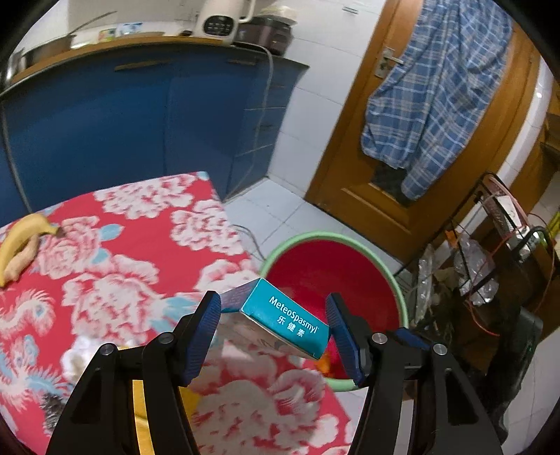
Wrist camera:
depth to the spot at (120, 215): 26cm
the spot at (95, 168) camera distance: 40cm
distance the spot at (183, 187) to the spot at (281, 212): 92cm
